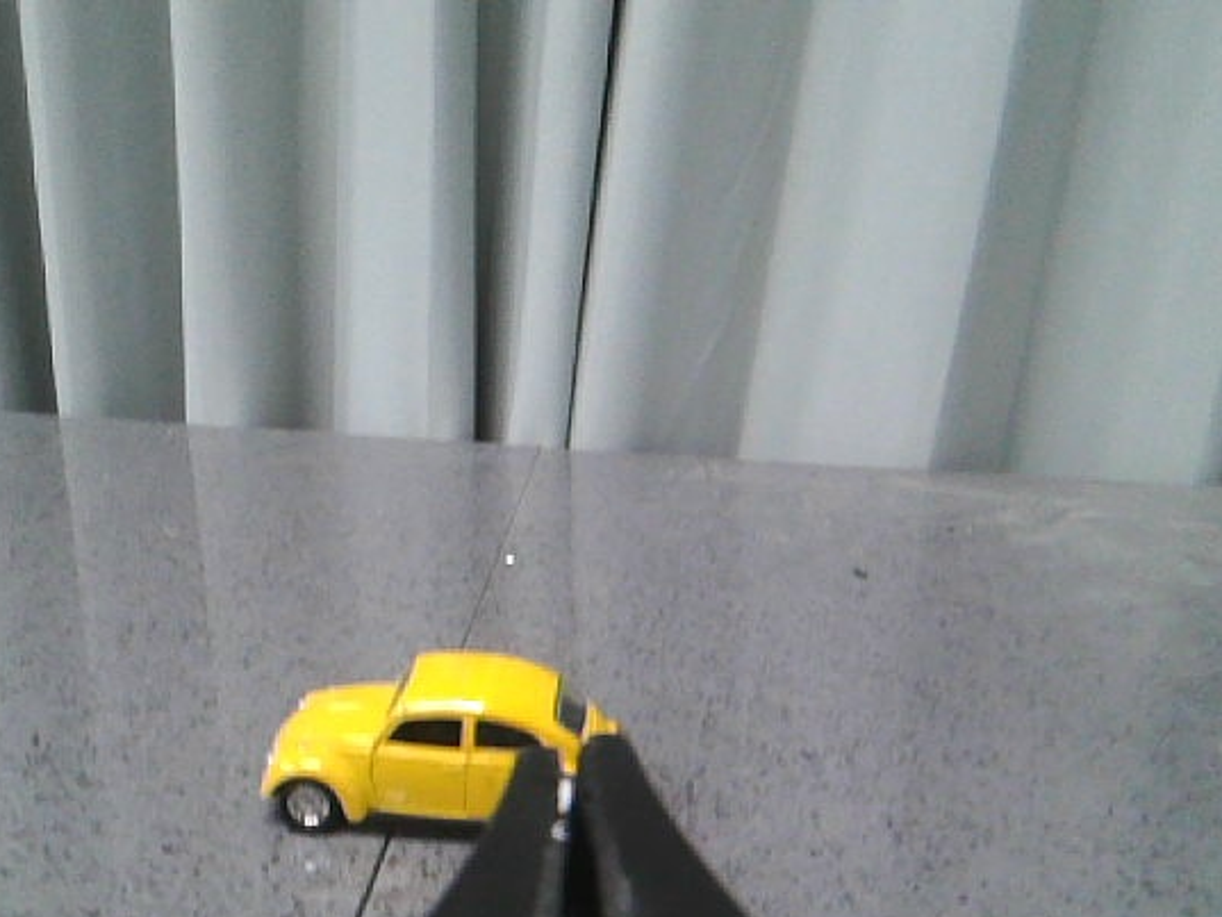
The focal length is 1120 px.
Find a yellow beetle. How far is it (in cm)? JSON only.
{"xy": [422, 745], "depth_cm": 30.5}
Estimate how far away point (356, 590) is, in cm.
47.0
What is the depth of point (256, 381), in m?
0.726
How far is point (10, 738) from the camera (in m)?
0.346
